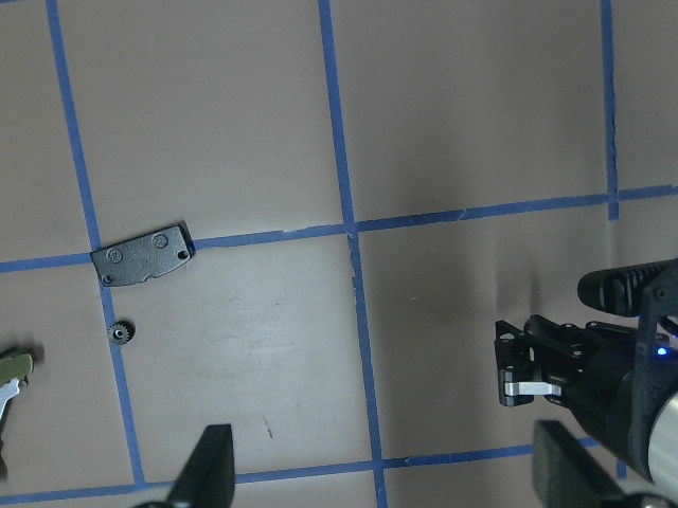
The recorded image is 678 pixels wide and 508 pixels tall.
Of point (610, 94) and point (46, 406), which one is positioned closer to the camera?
point (610, 94)

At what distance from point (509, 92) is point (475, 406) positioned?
11.74 inches

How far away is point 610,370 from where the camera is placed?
0.290 m

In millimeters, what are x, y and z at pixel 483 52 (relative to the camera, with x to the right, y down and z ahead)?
(125, -180, 434)

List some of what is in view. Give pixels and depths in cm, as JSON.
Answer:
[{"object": "small black bearing gear", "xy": [122, 332], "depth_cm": 46.7}]

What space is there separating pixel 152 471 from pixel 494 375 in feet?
1.166

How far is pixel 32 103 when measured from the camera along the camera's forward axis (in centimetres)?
44.5

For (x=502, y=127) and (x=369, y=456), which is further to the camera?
(x=369, y=456)

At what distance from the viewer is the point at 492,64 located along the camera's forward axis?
0.436 metres

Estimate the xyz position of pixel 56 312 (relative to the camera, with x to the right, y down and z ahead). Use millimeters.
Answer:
(-275, 55, 473)

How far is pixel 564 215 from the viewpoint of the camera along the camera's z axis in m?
0.454

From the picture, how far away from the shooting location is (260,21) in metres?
0.432

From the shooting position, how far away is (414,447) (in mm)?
489

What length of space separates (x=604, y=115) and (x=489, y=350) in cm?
23.9

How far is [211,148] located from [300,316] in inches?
6.97

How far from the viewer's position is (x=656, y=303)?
257 mm

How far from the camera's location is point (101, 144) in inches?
17.70
